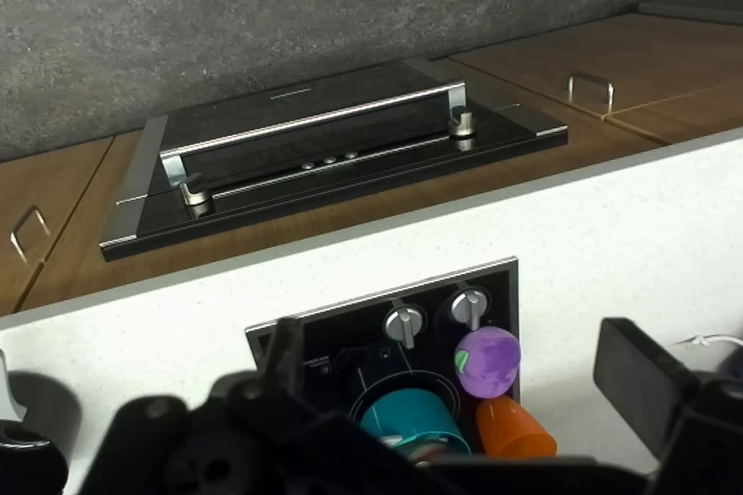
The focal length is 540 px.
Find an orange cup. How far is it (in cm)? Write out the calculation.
Pixel: (516, 438)
Edge pixels: (478, 427), (542, 427)
Size in the image = 542 - 478 = 64 px
Physical size ~ 7.6 cm
Distance = focal length * physical size / size in the image = 540 * 7.6 / 64 = 64.1 cm
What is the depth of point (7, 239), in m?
0.783
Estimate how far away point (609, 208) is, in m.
0.569
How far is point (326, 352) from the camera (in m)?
0.594
